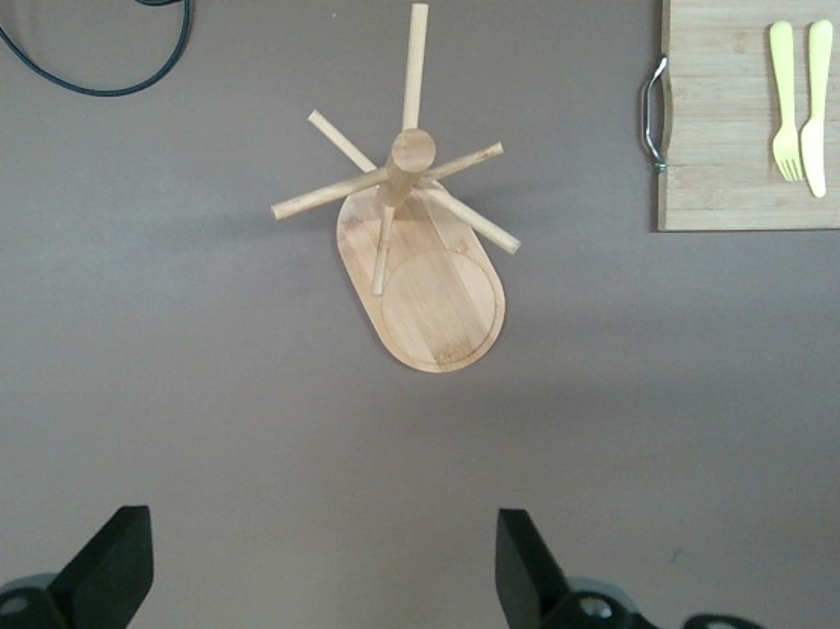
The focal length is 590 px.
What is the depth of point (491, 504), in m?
0.638
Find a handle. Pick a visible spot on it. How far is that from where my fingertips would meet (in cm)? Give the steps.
Where the fingertips would meet: at (323, 542), depth: about 16.4 cm
Handle: at (781, 34), depth: about 58.2 cm
Forward = object depth - fingertip depth = 58.2 - 16.4 = 41.8 cm
Right of the fingertips: about 43.1 cm
Down from the fingertips: about -35.0 cm
Straight-line distance = sqrt(forward^2 + right^2 + down^2) = sqrt(41.8^2 + 43.1^2 + (-35.0)^2) = 69.5 cm
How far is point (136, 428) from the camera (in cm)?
62.2
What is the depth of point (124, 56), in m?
0.591
